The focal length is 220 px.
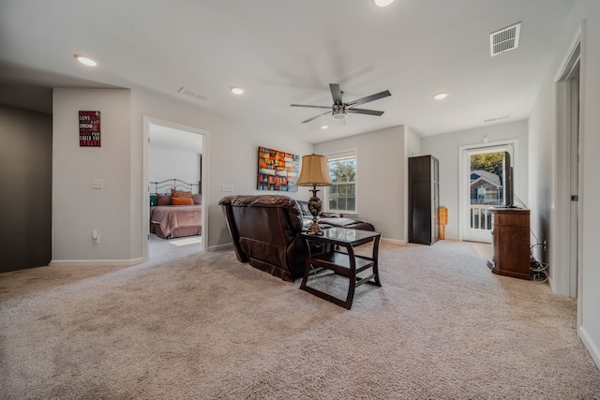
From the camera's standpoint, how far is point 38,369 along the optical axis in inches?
44.4

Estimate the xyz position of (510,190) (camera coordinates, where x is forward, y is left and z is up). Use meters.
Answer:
(2.77, -2.67, 0.12)

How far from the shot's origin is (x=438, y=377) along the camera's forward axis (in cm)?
108

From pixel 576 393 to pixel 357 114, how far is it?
378cm

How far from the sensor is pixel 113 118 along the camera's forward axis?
116 inches

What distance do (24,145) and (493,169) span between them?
8161mm

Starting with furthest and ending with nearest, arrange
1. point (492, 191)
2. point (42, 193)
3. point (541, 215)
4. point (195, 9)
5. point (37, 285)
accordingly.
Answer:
point (492, 191), point (42, 193), point (541, 215), point (37, 285), point (195, 9)

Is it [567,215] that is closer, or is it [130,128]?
[567,215]

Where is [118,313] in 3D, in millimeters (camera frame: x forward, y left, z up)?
(1692, 1402, -877)

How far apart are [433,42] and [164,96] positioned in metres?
3.46

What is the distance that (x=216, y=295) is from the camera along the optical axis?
6.59ft

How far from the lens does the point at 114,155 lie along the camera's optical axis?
297cm

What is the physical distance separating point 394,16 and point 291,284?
257 cm

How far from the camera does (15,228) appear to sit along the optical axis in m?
3.26

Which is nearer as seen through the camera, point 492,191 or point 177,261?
point 177,261

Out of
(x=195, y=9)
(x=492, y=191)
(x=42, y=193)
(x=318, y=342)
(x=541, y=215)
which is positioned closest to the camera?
(x=318, y=342)

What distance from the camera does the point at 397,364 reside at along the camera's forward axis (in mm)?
1166

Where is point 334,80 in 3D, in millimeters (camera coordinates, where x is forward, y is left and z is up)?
(2746, -429, 1505)

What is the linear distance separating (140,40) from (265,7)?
1289 mm

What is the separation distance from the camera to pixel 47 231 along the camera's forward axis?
11.5 feet

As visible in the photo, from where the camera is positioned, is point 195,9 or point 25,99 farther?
point 25,99

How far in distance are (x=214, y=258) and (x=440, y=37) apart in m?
3.72

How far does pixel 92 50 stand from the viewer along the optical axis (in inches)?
86.0
